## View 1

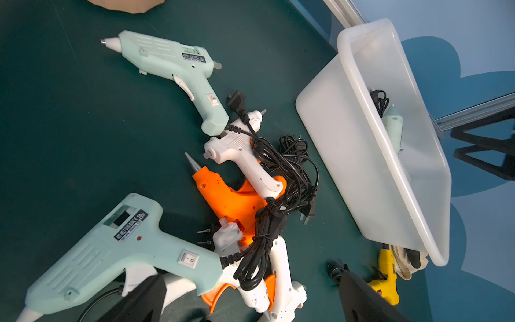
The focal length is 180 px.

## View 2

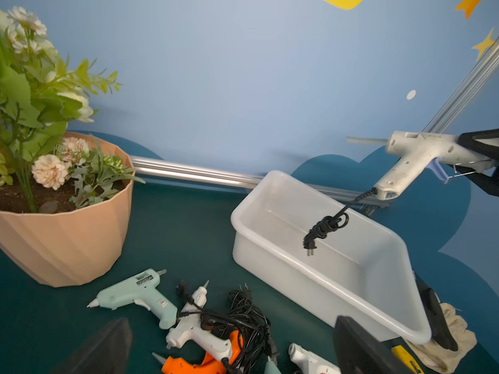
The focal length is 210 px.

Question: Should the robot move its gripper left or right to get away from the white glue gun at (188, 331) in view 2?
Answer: right

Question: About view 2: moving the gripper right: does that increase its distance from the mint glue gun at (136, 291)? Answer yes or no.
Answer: yes

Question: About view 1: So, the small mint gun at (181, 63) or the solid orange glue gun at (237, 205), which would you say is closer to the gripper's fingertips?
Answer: the solid orange glue gun

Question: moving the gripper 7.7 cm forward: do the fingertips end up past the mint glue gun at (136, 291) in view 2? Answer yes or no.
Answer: no

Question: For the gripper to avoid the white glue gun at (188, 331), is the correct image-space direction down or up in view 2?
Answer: up

